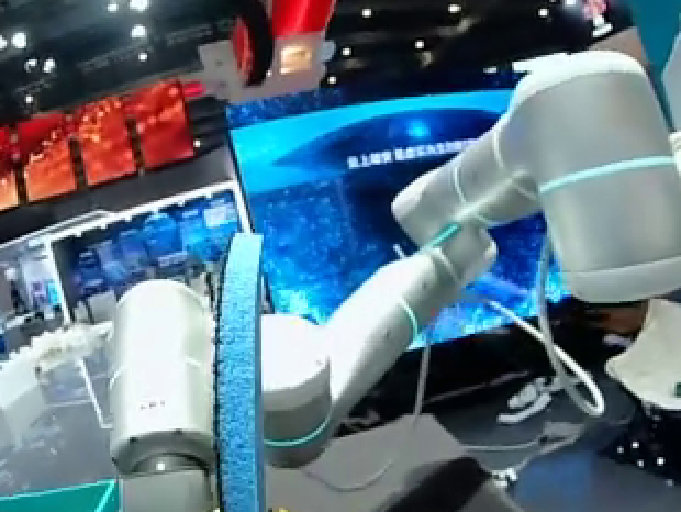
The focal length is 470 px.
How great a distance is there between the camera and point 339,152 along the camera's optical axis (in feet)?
7.247

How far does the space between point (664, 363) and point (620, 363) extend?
23.7cm

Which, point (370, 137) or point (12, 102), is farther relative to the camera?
point (12, 102)

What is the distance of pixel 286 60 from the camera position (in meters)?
6.725

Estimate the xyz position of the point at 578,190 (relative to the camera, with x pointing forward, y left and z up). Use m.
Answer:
(0.291, -0.165, 0.051)

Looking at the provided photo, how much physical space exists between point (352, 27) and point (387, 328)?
759.3cm

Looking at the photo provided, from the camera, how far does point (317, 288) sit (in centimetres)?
228.1

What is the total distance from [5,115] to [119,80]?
1.913 m

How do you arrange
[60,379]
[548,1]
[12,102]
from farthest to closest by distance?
[548,1], [12,102], [60,379]

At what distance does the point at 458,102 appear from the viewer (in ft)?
7.605

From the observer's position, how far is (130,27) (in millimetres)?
5522

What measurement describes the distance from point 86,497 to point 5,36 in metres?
6.300

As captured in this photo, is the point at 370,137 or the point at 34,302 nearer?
the point at 370,137

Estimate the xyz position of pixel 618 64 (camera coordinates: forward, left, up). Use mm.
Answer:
(261, -194, 139)

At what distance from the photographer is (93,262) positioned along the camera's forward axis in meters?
6.095

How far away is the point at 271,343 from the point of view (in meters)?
0.369

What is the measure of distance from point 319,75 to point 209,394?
750.1 centimetres

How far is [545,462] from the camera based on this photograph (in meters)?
1.823

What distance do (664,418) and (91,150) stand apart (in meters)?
7.384

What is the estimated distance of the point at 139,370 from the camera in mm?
335

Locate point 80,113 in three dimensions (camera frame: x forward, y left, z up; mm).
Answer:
(6193, 3880, 2396)

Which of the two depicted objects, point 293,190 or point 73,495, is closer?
point 73,495

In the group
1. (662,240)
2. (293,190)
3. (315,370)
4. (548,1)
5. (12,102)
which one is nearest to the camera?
(662,240)
